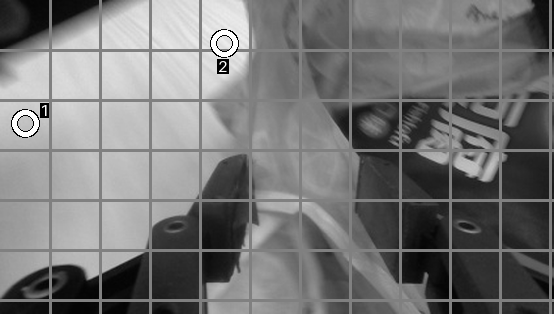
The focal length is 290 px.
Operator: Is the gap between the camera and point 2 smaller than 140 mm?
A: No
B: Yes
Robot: A
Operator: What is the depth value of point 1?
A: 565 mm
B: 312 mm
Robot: B
